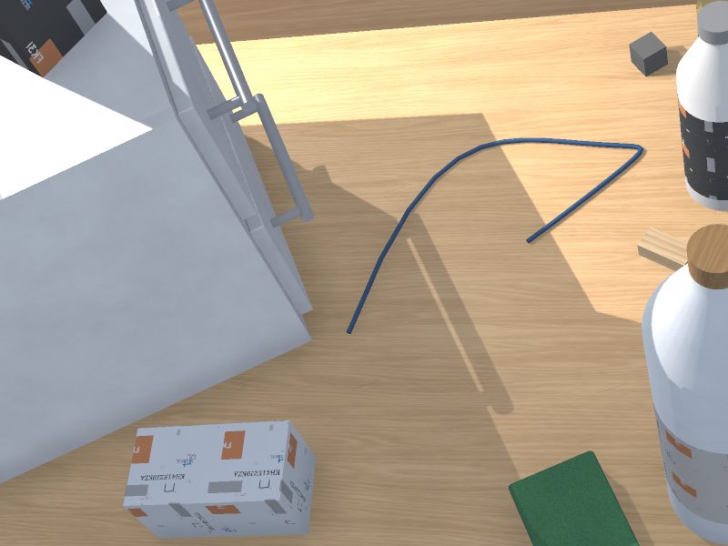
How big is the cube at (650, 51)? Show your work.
Real size: about 3.3 cm
Endpoints: (632, 63), (664, 44)
Size in pixels = sqrt((664 - 632)^2 + (63 - 44)^2) = 37 px
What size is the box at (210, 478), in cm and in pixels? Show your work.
Real size: about 14.3 cm
Endpoints: (128, 481), (313, 476)
Size in pixels = sqrt((313 - 128)^2 + (481 - 476)^2) = 185 px
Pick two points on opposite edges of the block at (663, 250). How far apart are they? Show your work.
Real size: about 2.4 cm
Endpoints: (658, 263), (670, 236)
Size in pixels = sqrt((670 - 658)^2 + (263 - 236)^2) = 30 px
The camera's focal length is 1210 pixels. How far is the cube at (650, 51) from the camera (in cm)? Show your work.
Distance = focal length * real size / size in pixels = 1210 * 3.3 / 37 = 107.9 cm
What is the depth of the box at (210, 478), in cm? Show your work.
Distance = focal length * real size / size in pixels = 1210 * 14.3 / 185 = 93.5 cm
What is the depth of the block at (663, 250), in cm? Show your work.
Distance = focal length * real size / size in pixels = 1210 * 2.4 / 30 = 96.8 cm
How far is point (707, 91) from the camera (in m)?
0.88
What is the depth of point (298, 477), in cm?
92.5
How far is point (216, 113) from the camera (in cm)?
89.6
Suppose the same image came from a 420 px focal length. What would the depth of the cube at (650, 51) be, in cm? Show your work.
Distance = focal length * real size / size in pixels = 420 * 3.3 / 37 = 37.5 cm
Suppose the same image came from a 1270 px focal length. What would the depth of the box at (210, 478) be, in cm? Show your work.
Distance = focal length * real size / size in pixels = 1270 * 14.3 / 185 = 98.2 cm
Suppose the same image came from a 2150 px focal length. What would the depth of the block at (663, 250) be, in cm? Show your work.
Distance = focal length * real size / size in pixels = 2150 * 2.4 / 30 = 172.0 cm
